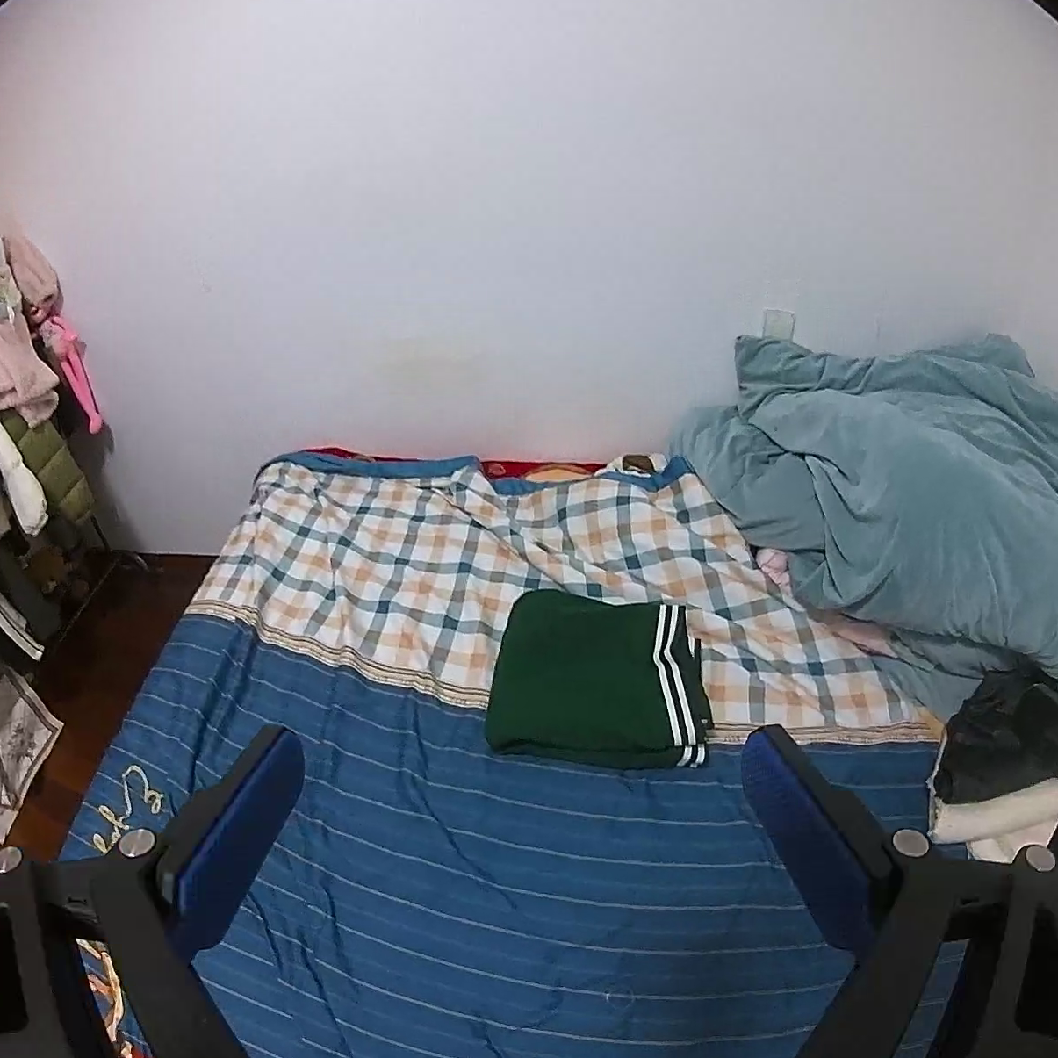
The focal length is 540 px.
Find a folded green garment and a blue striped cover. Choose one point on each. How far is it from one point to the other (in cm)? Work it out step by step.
Folded green garment: pixel (593, 691), depth ≈ 72.3 cm
Blue striped cover: pixel (515, 888), depth ≈ 57.0 cm
Difference in the image plane ≈ 24.3 cm
Depth difference = 72.3 - 57.0 = 15.3 cm
Distance = √(difference in the image plane² + depth difference²) = √(24.3² + 15.3²) = 28.7 cm
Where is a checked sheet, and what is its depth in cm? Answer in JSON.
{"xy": [419, 572], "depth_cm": 97.8}
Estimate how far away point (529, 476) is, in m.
1.234
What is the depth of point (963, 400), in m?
0.765
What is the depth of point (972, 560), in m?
0.576
